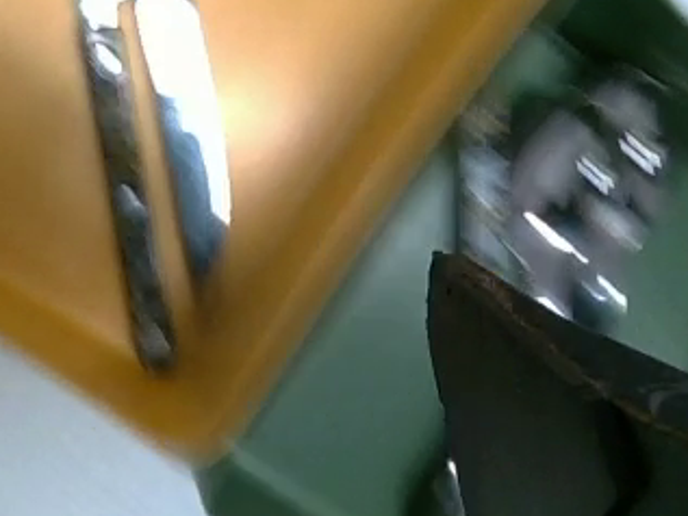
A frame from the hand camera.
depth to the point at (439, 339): 14.6 centimeters
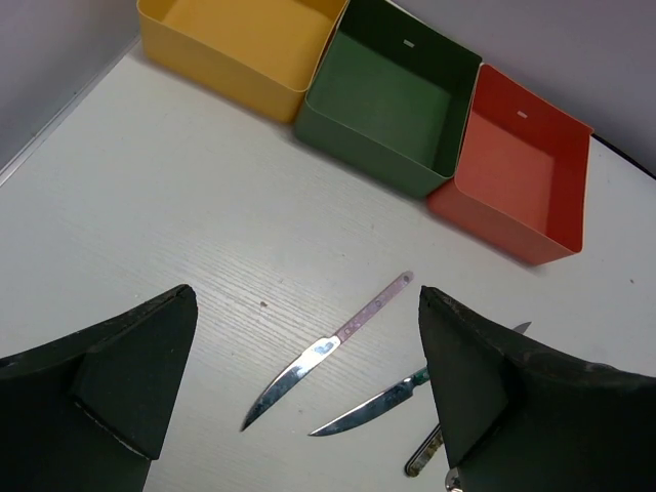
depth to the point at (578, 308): 51.7 centimeters
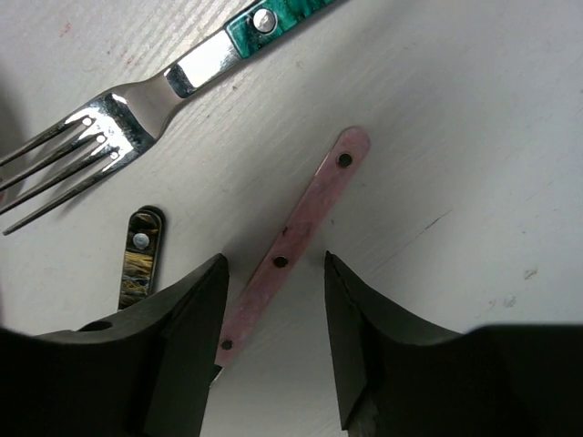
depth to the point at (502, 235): 14.7 centimeters
